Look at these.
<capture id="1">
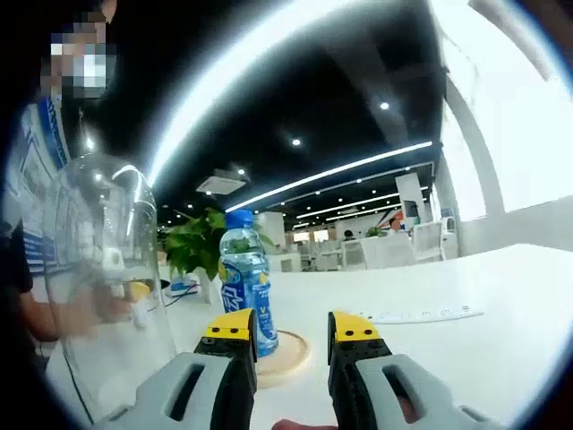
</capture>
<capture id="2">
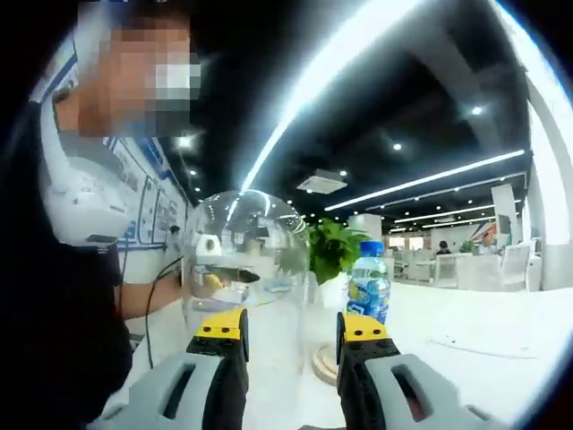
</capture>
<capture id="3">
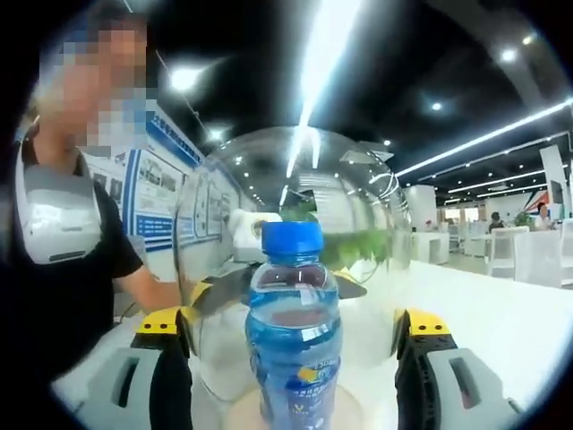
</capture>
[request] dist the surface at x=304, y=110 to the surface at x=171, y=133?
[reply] Approximately 2.05m.
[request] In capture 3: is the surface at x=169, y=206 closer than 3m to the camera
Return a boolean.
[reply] True
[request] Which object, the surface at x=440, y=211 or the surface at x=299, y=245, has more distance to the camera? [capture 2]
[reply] It's the surface at x=440, y=211.
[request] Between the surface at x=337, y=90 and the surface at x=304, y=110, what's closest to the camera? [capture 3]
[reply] The surface at x=337, y=90 is in front.
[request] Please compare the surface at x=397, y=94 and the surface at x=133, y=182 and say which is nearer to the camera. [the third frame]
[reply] I'd say the surface at x=133, y=182.
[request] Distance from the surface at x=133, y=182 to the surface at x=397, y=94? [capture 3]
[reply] 3.48m or so.
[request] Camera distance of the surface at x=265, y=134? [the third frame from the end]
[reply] That's 2.90m.
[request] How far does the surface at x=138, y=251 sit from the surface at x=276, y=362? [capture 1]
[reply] Close to 0.21m.
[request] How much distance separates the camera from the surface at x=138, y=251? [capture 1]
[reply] Estimated at 0.13m.
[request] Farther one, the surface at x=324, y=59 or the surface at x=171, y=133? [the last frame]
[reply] The surface at x=171, y=133 is deeper.
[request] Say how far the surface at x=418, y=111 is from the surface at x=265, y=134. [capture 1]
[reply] Estimated: 2.74m.
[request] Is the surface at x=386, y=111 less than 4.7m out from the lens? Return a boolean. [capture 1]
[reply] True
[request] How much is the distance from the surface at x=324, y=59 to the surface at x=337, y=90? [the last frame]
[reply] My estimate is 0.66m.
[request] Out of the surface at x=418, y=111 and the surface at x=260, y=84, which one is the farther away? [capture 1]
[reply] I'd go with the surface at x=418, y=111.
